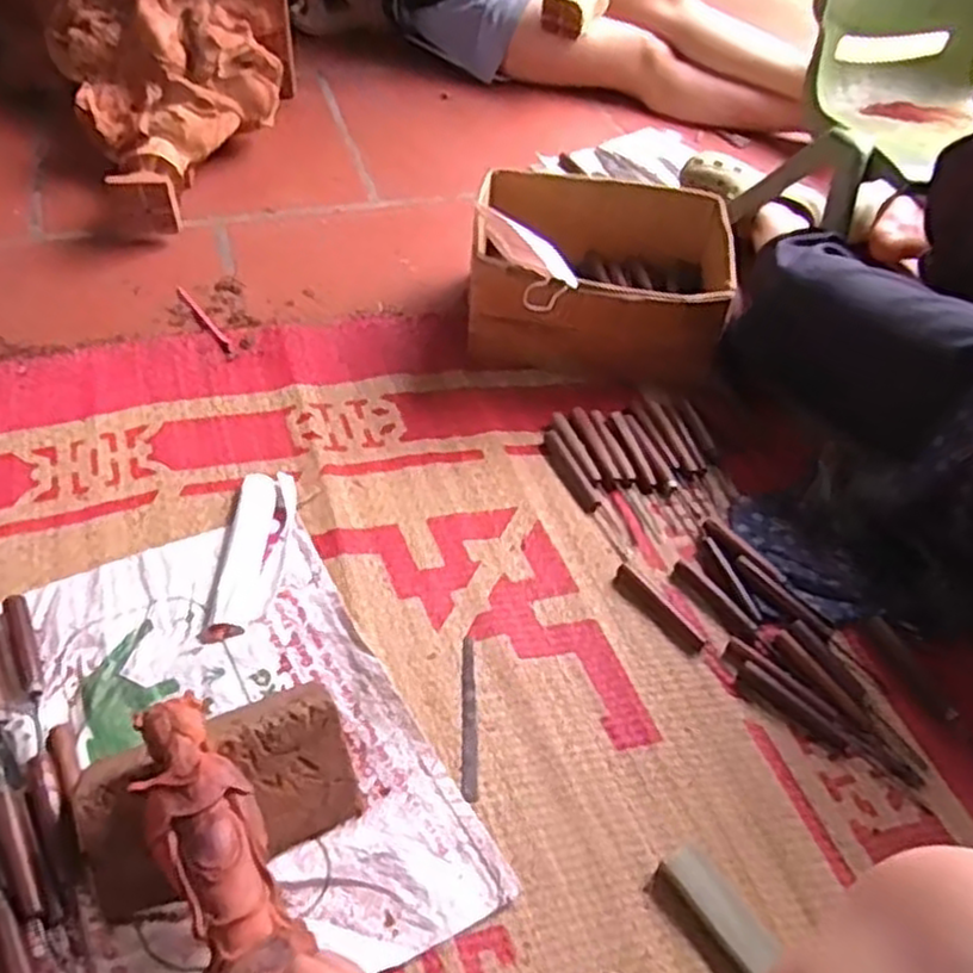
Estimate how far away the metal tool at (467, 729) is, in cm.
80.3
